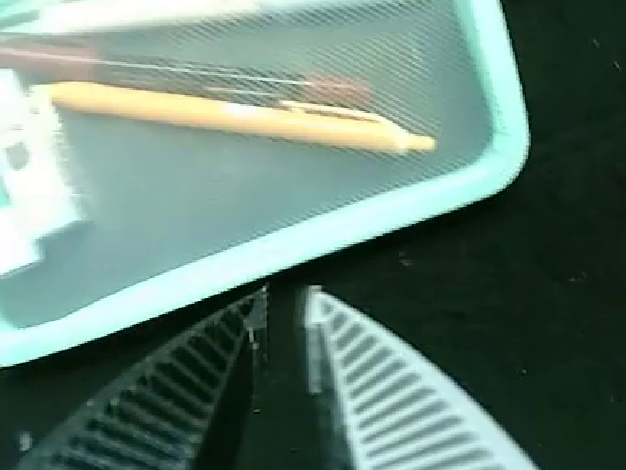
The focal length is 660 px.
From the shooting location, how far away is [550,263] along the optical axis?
250mm

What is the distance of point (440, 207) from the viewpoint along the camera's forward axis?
238mm

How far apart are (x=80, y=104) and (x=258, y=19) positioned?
71 mm

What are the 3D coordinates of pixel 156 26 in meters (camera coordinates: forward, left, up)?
(0.235, 0.056, 0.075)

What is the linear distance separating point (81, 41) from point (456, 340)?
0.578 ft

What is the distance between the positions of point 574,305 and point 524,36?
0.103 meters

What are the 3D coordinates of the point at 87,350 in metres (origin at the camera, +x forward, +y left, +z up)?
(0.246, 0.083, -0.043)

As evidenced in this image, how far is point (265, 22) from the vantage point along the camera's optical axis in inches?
9.30

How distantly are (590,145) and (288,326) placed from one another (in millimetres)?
134

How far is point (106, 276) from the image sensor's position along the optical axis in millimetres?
241

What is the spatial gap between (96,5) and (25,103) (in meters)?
0.043

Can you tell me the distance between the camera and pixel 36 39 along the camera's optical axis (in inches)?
9.21

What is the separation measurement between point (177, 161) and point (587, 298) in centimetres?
16.3

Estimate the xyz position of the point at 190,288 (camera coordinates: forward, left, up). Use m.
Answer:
(0.235, 0.044, -0.019)

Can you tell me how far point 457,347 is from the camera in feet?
0.822

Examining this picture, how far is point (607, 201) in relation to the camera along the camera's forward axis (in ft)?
0.825

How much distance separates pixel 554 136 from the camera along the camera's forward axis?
249mm

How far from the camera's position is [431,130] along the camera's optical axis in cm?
24.2
